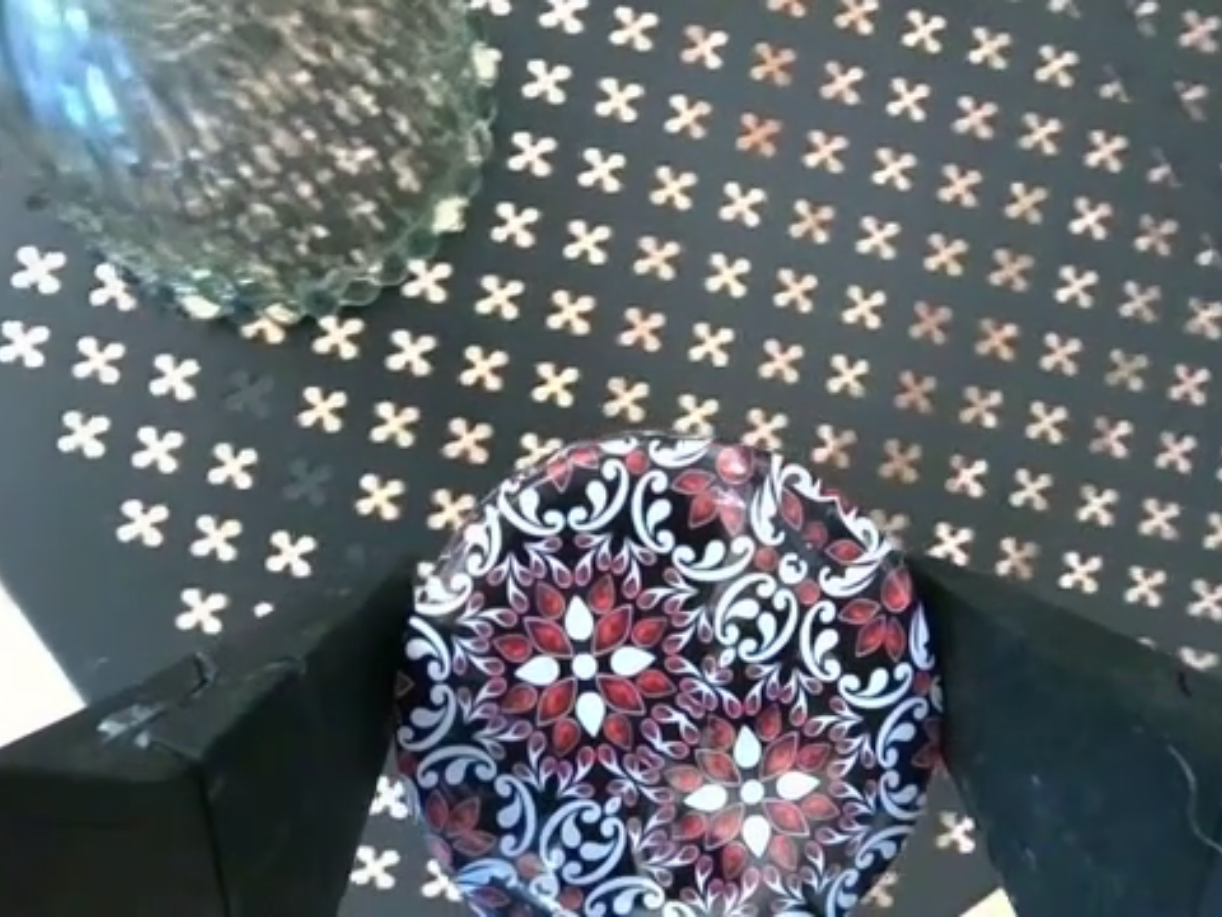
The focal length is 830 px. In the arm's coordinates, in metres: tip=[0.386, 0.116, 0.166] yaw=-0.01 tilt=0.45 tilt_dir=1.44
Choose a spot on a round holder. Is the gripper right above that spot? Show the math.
Round holder: pixel (673, 676)
Spot straight below the gripper: (662, 611)
Error right in the picture ≈ -0.001 m
Error up in the picture ≈ -0.006 m
Picture right, in the arm's axes = (cos(yaw), sin(yaw)) = (cos(-0.01), sin(-0.01)) = (1.000, -0.010)
Picture up, in the arm's axes = (-sin(yaw), cos(yaw)) = (0.010, 1.000)
Move = error right · picture right + error up · picture up = -0.001 · (1.000, -0.010) + (-0.006) · (0.010, 1.000) = (-0.001, -0.006) m
Target = tip + move = (0.386, 0.116) + (-0.001, -0.006) = (0.385, 0.110) m
Distance to move = √((-0.001)² + (-0.006)²) = 0.006 m
Lined up (within 0.02 m)? 0.006 < 0.02, so yes
